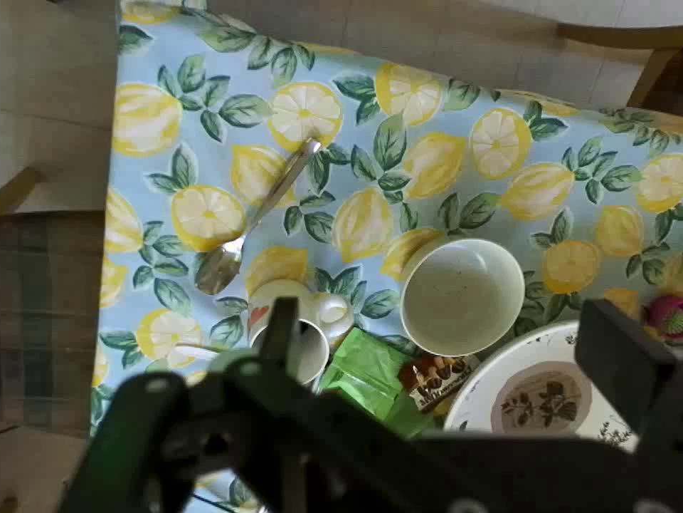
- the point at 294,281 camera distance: 61 centimetres
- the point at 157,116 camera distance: 52 centimetres
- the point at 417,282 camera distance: 63 centimetres
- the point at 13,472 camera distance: 153 centimetres
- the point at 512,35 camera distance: 127 centimetres
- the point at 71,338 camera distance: 89 centimetres
